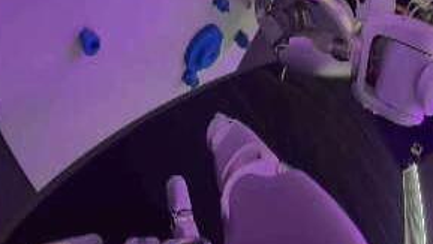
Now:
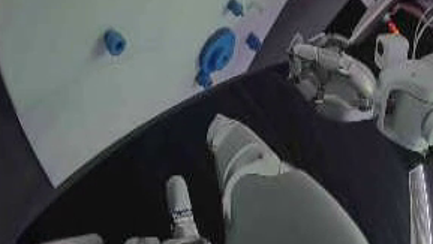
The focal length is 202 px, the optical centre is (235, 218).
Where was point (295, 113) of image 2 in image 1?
[289, 113]
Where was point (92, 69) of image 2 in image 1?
[68, 70]
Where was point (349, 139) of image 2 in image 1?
[344, 140]
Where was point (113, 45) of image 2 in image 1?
[87, 45]
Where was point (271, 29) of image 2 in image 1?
[261, 26]
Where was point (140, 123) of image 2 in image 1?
[124, 124]
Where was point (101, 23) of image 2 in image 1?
[76, 23]
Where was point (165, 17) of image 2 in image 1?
[145, 14]
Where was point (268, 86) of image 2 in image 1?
[262, 86]
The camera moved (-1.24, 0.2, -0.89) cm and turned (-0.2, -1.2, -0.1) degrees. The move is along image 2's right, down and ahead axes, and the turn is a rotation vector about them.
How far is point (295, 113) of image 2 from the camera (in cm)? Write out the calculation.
In image 1: (289, 113)
Lens distortion: too large to triangulate
Estimated depth ≈ 105.7 cm
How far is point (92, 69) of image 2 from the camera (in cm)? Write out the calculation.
In image 1: (68, 70)
Lens distortion: too large to triangulate
Estimated depth ≈ 11.9 cm
